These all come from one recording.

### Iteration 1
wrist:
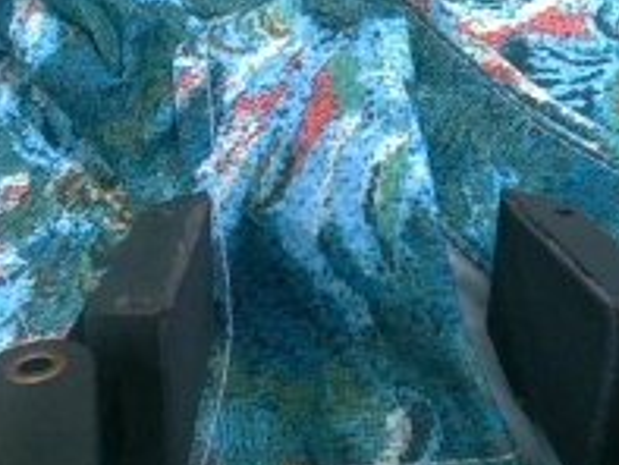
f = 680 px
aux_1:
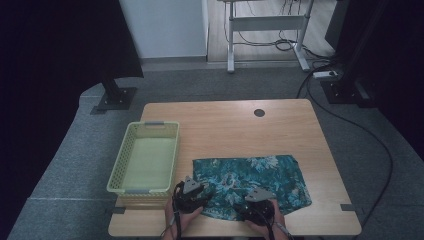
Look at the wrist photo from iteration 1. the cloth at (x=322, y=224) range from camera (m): 0.09
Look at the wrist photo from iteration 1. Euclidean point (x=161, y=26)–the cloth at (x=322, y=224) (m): 0.05

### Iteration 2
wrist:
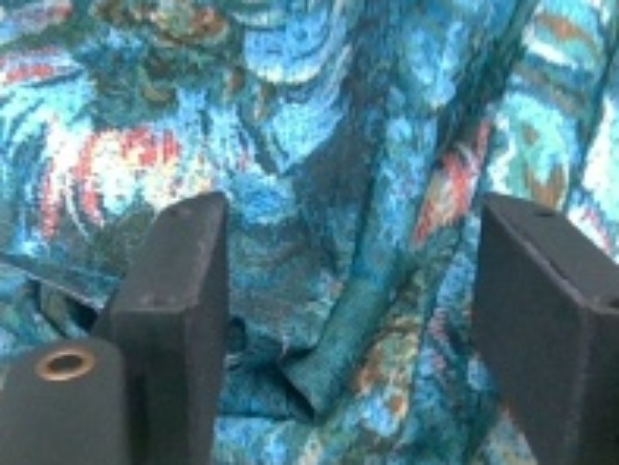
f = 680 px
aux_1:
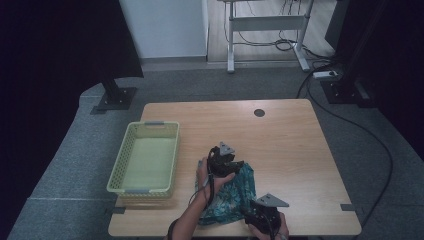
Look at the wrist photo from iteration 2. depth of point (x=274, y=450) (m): 0.11

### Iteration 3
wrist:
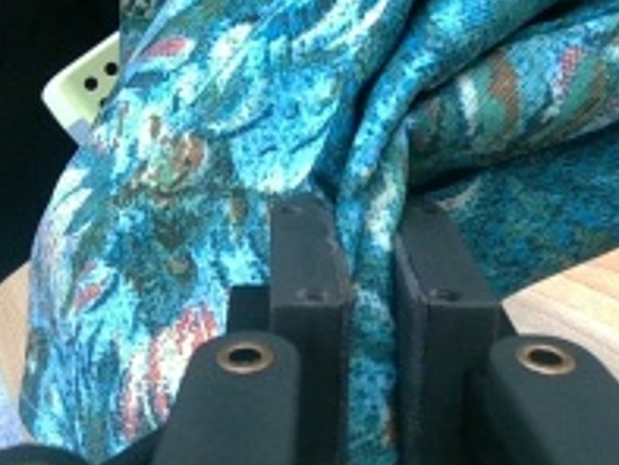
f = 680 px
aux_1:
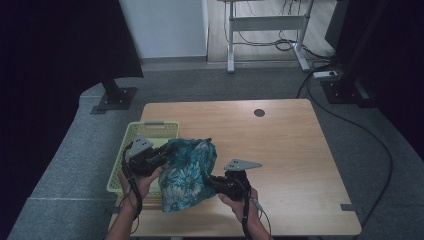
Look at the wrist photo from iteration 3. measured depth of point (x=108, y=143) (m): 0.16
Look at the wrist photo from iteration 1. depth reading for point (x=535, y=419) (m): 0.08
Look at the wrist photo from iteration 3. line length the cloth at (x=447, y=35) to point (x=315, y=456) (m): 0.06
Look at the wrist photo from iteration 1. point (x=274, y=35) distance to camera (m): 0.10
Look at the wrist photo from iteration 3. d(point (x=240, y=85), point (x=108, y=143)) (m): 0.05
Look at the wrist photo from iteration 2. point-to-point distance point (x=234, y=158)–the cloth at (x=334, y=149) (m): 0.02
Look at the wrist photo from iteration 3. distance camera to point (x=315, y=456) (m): 0.08
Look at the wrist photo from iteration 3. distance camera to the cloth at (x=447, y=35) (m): 0.10
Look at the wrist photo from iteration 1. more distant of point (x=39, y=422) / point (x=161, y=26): point (x=161, y=26)
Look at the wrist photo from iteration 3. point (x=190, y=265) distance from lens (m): 0.11
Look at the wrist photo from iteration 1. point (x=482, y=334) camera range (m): 0.09
